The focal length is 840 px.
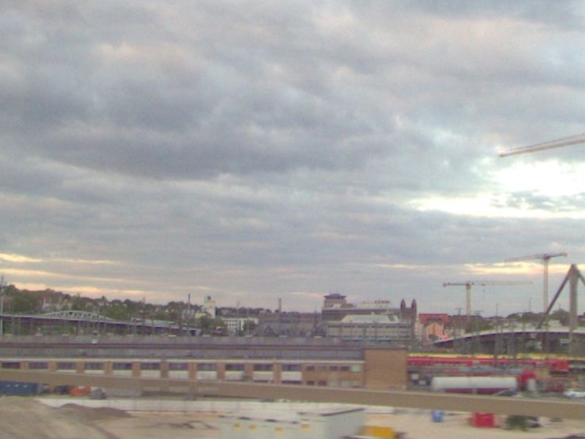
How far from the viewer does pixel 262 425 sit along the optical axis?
6319cm

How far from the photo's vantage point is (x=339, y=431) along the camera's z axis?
61761mm

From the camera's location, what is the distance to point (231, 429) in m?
64.8

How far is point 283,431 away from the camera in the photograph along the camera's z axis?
204 feet

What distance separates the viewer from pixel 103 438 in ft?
226
